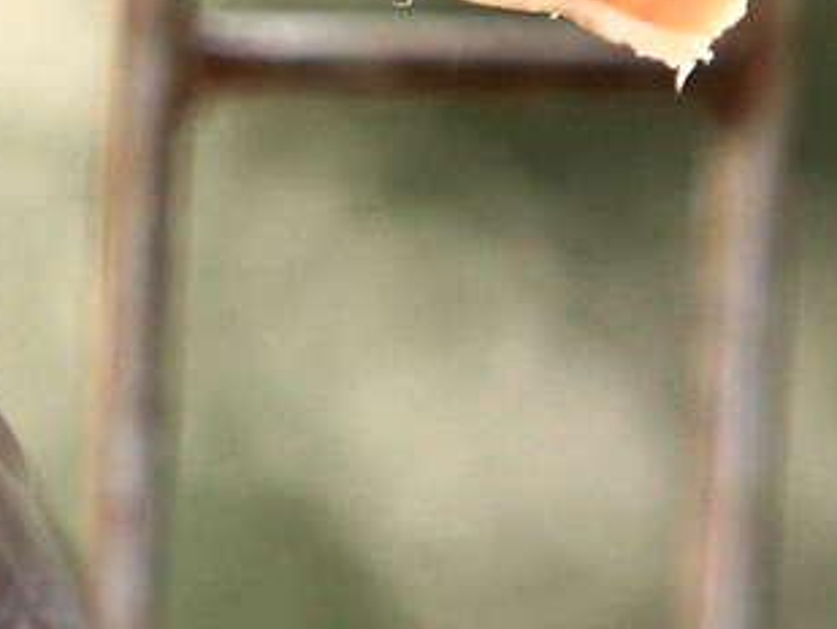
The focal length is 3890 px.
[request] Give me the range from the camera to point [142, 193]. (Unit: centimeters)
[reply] 65.6 cm
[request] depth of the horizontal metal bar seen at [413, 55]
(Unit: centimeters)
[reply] 68.0 cm
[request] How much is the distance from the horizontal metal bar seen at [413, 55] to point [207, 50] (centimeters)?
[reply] 4.1 cm
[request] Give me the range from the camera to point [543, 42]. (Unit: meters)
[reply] 0.688 m
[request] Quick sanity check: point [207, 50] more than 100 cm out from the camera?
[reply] No
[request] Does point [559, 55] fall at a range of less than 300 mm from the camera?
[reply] No
